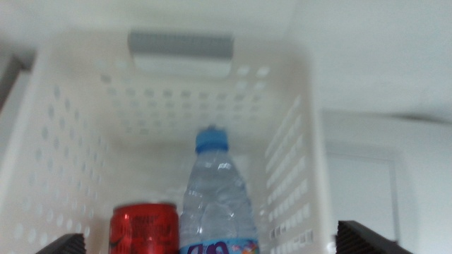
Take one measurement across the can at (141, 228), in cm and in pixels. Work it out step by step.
True size ≈ 5.4 cm
Edge pixels: (109, 228), (179, 228)
Size in pixels = 179 - 109 = 70 px
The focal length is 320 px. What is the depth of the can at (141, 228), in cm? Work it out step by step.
Depth = focal length · true size / size in pixels = 320 · 5.4 / 70 = 24.7 cm
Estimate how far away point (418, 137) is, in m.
0.350
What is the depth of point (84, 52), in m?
0.229
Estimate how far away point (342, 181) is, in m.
0.338
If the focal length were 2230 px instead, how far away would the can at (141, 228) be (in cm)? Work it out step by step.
Depth = focal length · true size / size in pixels = 2230 · 5.4 / 70 = 172.0 cm
